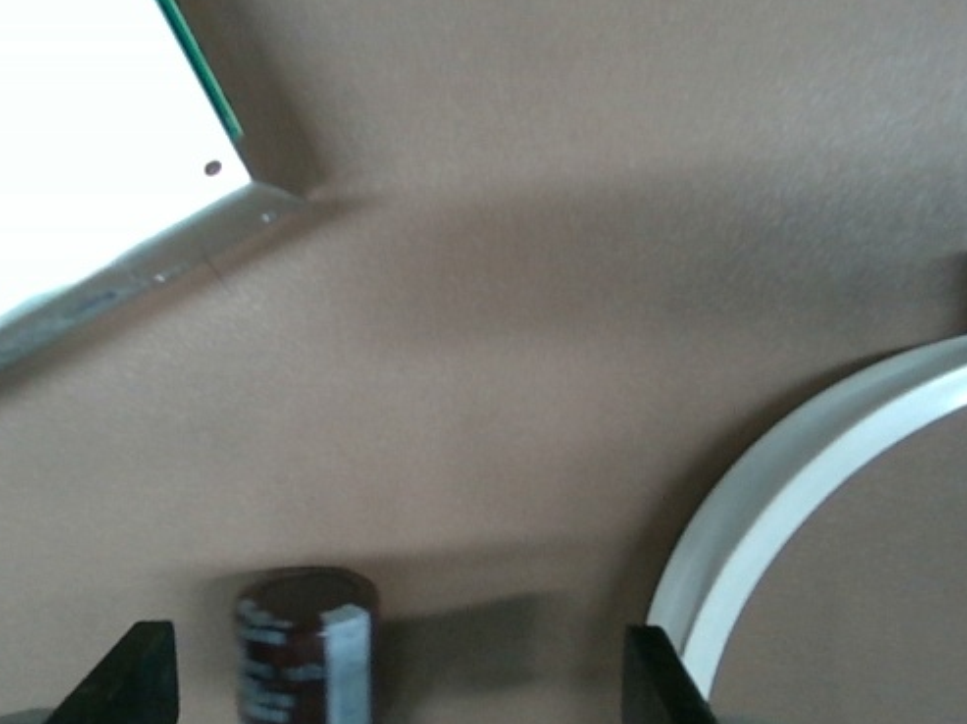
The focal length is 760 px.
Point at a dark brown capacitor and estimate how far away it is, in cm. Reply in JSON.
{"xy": [306, 695], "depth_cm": 14.4}
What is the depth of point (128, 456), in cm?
16.8
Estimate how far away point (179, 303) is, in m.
0.162
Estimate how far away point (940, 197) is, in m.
0.155
